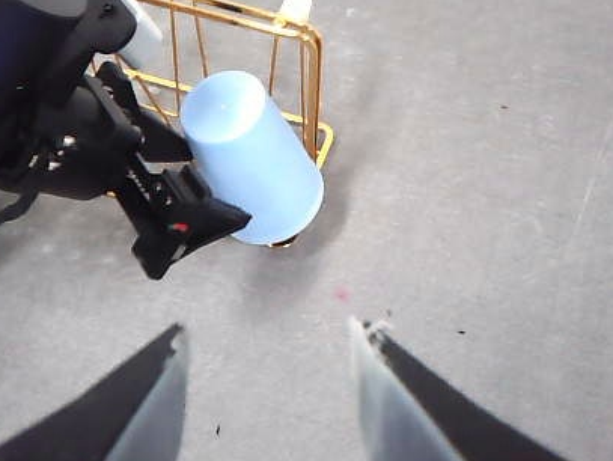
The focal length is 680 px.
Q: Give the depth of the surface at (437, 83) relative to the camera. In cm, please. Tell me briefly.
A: The camera is separated from the surface at (437, 83) by 63.8 cm.
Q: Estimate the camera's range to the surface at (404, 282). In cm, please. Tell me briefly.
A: Measured from the camera, the surface at (404, 282) is 51.1 cm away.
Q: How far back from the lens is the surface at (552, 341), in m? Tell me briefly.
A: The camera is separated from the surface at (552, 341) by 0.488 m.
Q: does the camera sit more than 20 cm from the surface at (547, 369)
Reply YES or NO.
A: YES
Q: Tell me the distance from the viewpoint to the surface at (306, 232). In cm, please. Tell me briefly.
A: In this image, the depth of the surface at (306, 232) is roughly 53.2 cm.
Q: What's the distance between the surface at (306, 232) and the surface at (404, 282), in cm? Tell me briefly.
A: The surface at (404, 282) lies at a distance from the surface at (306, 232) of about 8.5 cm.
